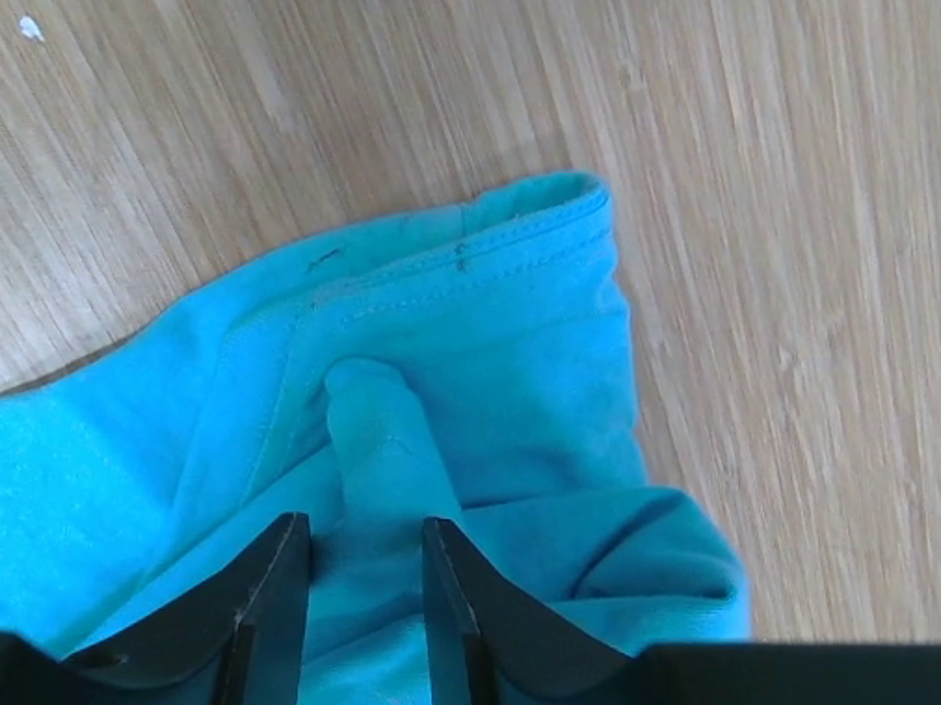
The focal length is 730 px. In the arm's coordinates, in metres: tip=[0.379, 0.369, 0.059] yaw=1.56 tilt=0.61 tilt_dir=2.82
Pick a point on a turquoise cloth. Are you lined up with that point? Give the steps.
Turquoise cloth: at (376, 415)
Spot straight below the gripper: (361, 531)
Error right in the image ≈ 0.006 m
Error up in the image ≈ 0.021 m
Image right, in the arm's axes = (cos(yaw), sin(yaw)) = (cos(1.56), sin(1.56)) = (0.011, 1.000)
Image up, in the arm's axes = (-sin(yaw), cos(yaw)) = (-1.000, 0.011)
Move = error right · image right + error up · image up = 0.006 · (0.011, 1.000) + 0.021 · (-1.000, 0.011) = (-0.021, 0.006) m
Target = tip + move = (0.379, 0.369) + (-0.021, 0.006) = (0.358, 0.375) m
Distance to move = √((-0.021)² + 0.006²) = 0.022 m
Lined up (within 0.02 m)? 0.022 ≥ 0.02, so no
